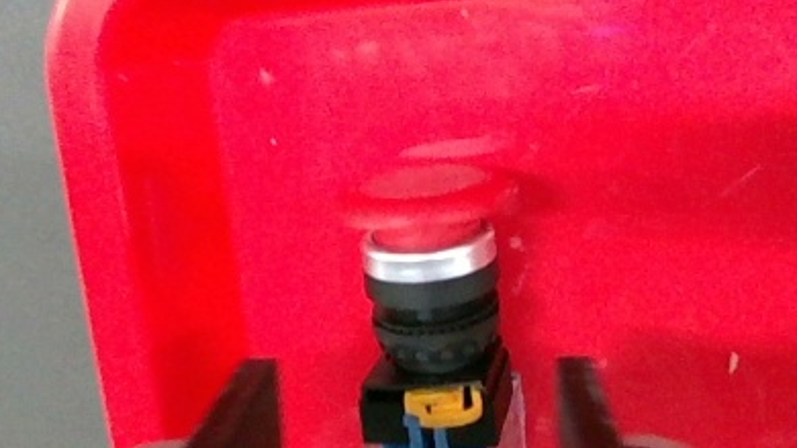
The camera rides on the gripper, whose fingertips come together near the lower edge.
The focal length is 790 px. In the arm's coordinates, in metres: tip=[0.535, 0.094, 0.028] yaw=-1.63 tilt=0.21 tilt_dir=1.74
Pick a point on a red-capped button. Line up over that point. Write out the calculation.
Red-capped button: at (432, 307)
Going straight down, the gripper lands at: (419, 429)
Error right in the picture ≈ 0.002 m
Error up in the picture ≈ 0.025 m
Picture right, in the arm's axes = (cos(yaw), sin(yaw)) = (cos(-1.63), sin(-1.63)) = (-0.059, -0.998)
Picture up, in the arm's axes = (-sin(yaw), cos(yaw)) = (0.998, -0.059)
Move = error right × picture right + error up × picture up = 0.002 × (-0.059, -0.998) + 0.025 × (0.998, -0.059) = (0.025, -0.003) m
New position = tip + move = (0.535, 0.094) + (0.025, -0.003) = (0.560, 0.091) m
Distance to move = √(0.025² + (-0.003)²) = 0.025 m
Lined up before moving (within 0.02 m)? 0.025 ≥ 0.02, so no
